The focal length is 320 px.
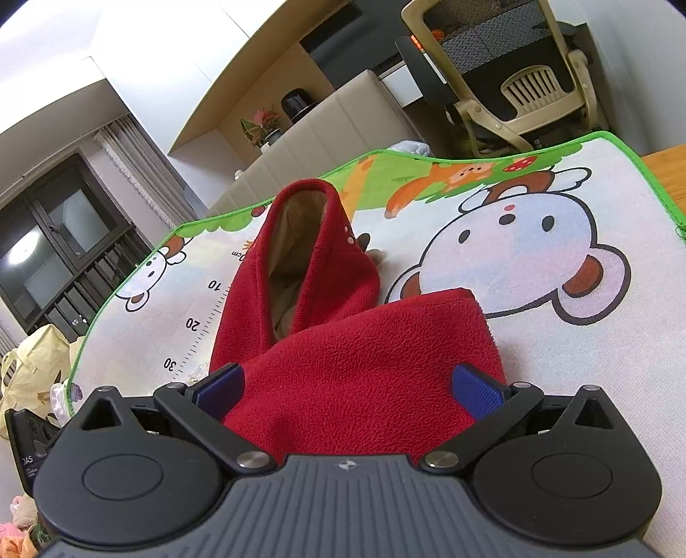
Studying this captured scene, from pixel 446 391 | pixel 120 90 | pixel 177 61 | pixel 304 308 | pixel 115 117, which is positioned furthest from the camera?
pixel 115 117

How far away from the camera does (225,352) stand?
0.309 meters

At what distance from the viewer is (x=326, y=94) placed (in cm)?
167.2

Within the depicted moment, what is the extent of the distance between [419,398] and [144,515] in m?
0.115

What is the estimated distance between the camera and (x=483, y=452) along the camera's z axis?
5.8 centimetres

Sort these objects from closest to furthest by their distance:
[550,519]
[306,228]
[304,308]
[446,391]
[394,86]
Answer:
1. [550,519]
2. [446,391]
3. [304,308]
4. [306,228]
5. [394,86]

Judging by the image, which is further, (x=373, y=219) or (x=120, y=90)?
(x=120, y=90)

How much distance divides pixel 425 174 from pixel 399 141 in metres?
0.745

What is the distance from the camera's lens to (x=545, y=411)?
0.073m

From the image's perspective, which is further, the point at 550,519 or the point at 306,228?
the point at 306,228

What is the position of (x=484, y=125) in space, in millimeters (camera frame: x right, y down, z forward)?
(391, -473, 765)

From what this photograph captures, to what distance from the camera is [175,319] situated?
2.063ft

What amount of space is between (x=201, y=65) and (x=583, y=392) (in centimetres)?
200.5

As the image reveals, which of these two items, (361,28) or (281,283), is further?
(361,28)

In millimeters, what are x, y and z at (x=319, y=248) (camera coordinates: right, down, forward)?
(-26, -42, 302)

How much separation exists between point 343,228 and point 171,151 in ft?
7.119

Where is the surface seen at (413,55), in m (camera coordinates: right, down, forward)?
(0.183, -0.653, 0.695)

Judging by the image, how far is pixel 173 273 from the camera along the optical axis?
696 millimetres

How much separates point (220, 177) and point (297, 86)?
34.53 inches

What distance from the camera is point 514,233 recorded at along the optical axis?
247 mm

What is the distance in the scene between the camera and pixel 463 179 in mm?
513

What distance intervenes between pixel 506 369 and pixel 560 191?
0.197 m

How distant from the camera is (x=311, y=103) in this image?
1.732 m
